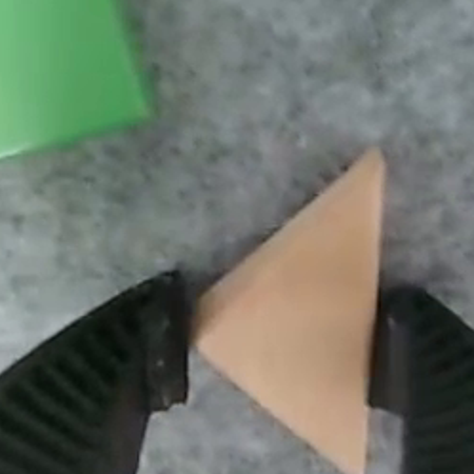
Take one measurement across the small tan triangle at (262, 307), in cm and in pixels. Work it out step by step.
Actual span ≈ 2.5 cm
Edges: (196, 303), (376, 315)
Span in the image = √((376 - 196)² + (315 - 303)²) = 180 px
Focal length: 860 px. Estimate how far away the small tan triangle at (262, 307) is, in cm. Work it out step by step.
Distance from the camera = focal length × actual span / span in the image = 860 × 2.5 / 180 = 11.9 cm
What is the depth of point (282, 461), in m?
0.135
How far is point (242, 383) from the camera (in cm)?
11.8
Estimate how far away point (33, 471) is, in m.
0.088
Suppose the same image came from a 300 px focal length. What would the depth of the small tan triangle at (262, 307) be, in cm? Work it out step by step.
Distance from the camera = focal length × actual span / span in the image = 300 × 2.5 / 180 = 4.2 cm
